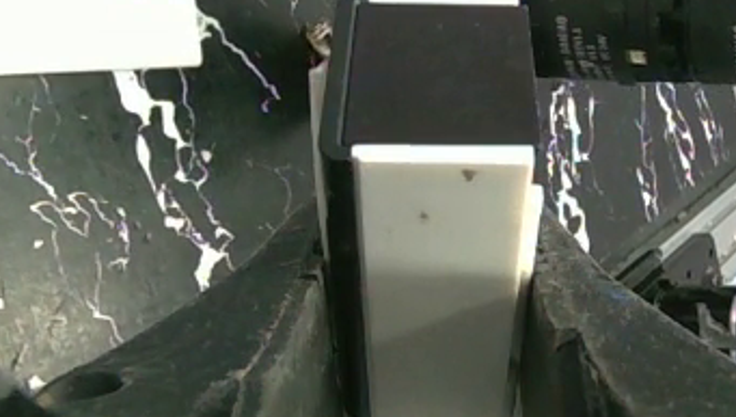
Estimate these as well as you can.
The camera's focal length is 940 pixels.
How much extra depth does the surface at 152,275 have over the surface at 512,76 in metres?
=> 0.239 metres
